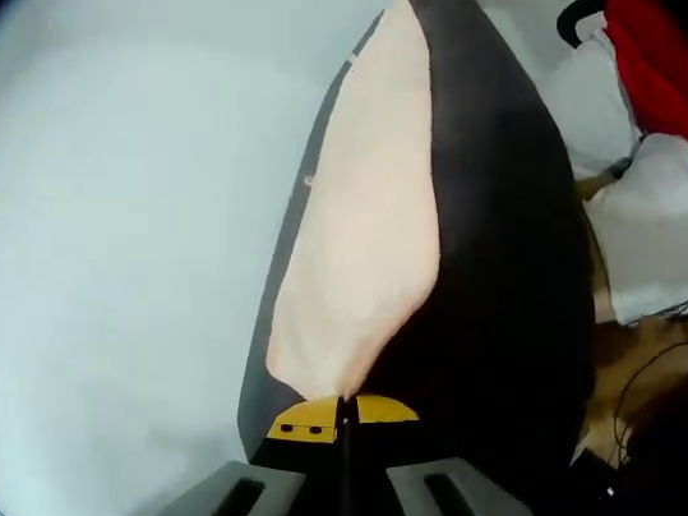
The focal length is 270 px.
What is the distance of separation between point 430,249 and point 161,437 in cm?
76.8

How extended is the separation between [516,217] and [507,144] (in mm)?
44

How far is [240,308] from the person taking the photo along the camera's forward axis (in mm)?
663

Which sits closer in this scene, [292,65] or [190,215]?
[190,215]

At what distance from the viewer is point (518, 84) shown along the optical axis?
0.360 feet

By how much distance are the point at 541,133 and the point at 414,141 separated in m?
0.109

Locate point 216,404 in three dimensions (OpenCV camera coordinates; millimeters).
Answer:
(-331, 373, 568)

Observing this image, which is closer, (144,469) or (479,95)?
(479,95)

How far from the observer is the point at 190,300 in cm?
60.3

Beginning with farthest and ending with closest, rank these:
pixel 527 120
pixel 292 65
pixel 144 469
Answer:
pixel 292 65 → pixel 144 469 → pixel 527 120

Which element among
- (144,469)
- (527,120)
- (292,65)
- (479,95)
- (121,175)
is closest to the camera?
(527,120)

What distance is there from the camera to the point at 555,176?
0.085 meters

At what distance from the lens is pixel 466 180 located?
140mm

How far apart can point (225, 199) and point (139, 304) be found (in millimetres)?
371

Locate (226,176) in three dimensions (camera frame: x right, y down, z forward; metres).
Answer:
(-0.340, -0.242, 0.714)

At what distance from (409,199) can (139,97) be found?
99.9 centimetres

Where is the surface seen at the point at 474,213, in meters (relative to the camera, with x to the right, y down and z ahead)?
(0.068, -0.024, 0.129)

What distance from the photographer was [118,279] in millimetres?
513

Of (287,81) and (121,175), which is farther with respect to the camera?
(287,81)

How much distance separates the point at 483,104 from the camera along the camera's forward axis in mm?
137

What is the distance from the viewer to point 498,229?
0.112 meters

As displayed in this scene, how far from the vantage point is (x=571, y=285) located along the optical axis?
71mm

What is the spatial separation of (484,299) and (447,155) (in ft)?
0.330
